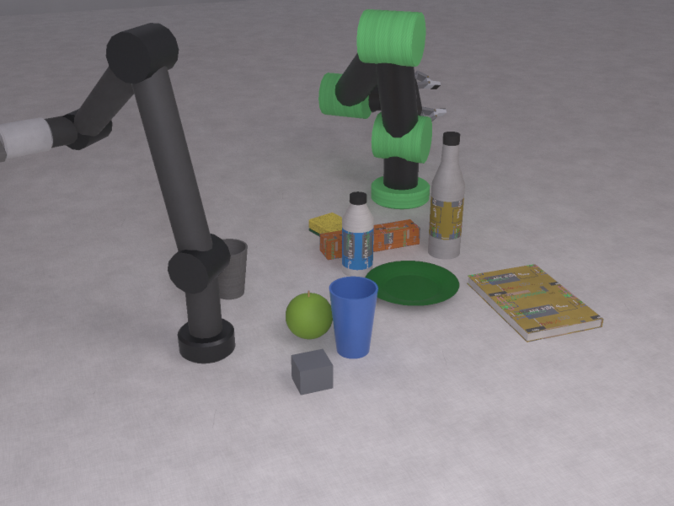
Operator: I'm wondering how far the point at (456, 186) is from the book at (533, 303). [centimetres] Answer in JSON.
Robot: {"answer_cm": 25}
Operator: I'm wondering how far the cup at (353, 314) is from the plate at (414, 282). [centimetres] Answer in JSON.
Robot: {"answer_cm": 27}
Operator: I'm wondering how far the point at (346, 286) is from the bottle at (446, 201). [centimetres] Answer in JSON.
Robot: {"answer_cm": 33}
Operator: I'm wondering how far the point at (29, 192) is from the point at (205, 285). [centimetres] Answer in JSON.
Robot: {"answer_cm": 86}
